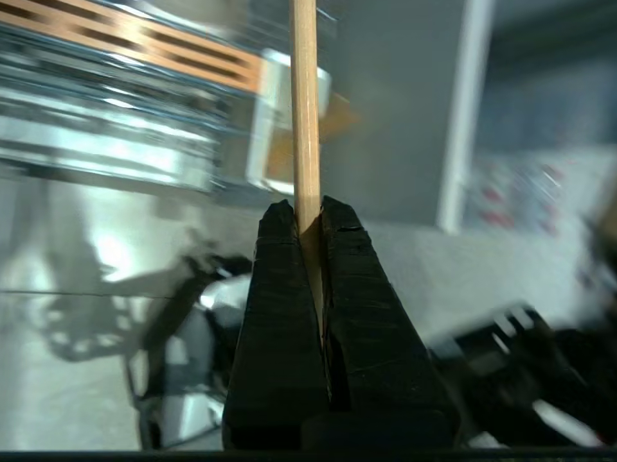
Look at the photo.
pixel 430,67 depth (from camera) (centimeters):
39.9
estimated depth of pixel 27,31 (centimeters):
39.4
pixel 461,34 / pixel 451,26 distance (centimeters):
1.6
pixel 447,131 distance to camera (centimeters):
37.3
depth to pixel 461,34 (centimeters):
37.0
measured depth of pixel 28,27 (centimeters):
38.9
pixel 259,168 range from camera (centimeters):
50.0
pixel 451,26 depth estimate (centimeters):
37.9
